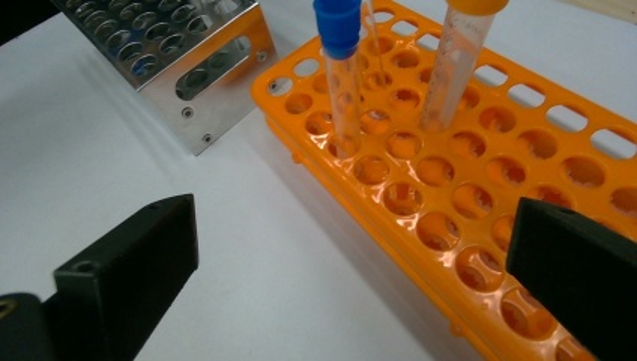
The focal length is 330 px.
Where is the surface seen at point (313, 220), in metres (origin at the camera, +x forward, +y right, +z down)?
(0.215, -0.003, 0.026)

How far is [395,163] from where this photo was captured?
0.168 m

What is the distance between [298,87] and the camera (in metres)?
0.209

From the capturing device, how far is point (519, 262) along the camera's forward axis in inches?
3.34

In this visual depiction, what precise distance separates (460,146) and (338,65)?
0.083 m

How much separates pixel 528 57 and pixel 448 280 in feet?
0.661

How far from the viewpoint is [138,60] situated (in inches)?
8.55

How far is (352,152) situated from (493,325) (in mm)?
99

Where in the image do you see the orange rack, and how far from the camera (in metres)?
(480, 187), 0.154 metres

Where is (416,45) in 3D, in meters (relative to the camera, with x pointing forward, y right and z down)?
(0.207, 0.063, -0.085)

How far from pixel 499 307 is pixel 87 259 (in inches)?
5.40

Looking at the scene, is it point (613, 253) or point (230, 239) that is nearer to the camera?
point (613, 253)

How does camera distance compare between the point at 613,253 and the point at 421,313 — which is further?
the point at 421,313

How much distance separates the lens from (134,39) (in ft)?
0.753

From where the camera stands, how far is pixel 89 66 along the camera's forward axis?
1.181 feet

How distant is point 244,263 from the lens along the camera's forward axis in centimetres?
21.0

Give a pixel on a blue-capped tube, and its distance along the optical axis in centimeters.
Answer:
(340,68), 12.7 centimeters

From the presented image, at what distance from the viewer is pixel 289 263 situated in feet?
0.668

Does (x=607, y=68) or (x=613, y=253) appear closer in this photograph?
(x=613, y=253)
